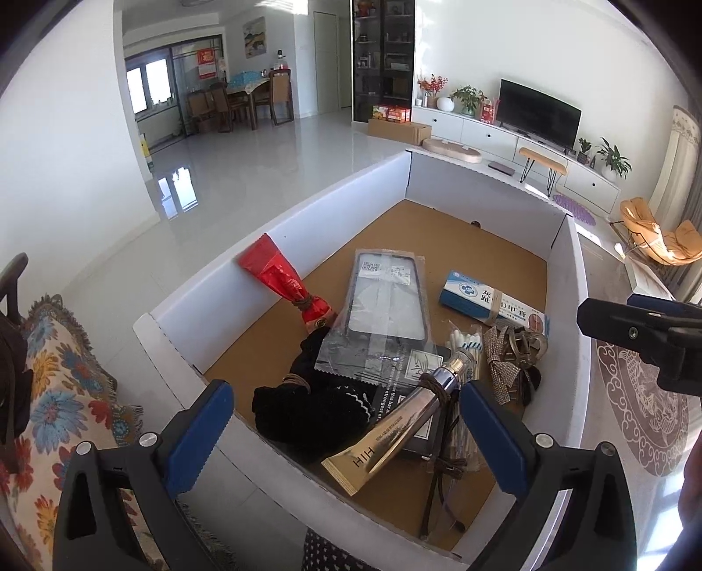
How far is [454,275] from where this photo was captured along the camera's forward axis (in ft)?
0.92

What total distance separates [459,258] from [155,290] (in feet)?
4.19

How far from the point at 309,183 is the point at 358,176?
1.69 m

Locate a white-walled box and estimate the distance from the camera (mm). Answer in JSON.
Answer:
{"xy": [334, 198], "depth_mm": 287}

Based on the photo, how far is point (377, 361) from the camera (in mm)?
194

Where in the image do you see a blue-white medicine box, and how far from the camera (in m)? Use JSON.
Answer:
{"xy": [486, 302], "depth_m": 0.254}

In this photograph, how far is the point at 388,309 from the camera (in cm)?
23.2

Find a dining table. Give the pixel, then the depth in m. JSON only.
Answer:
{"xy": [250, 92], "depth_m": 2.724}

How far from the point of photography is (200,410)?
77 mm

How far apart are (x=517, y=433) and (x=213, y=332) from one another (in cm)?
23.2

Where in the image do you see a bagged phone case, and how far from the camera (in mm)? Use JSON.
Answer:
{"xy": [386, 299], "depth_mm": 241}

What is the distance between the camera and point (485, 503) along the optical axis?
0.497 feet

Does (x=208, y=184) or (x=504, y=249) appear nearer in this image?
(x=504, y=249)

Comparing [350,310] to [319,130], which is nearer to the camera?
[350,310]

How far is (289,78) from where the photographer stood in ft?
9.53

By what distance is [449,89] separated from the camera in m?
2.09

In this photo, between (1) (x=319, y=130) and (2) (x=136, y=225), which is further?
(1) (x=319, y=130)

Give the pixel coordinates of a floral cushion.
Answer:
(66, 378)

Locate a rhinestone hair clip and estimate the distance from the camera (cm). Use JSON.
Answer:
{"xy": [513, 356], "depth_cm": 21.7}

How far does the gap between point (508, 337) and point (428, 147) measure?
264.6 centimetres

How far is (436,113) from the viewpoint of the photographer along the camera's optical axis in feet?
7.31

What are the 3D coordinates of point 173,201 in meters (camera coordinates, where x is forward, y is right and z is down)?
(1.769, -1.393, -0.832)

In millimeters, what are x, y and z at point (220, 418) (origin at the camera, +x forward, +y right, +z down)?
(88, -46, 43)
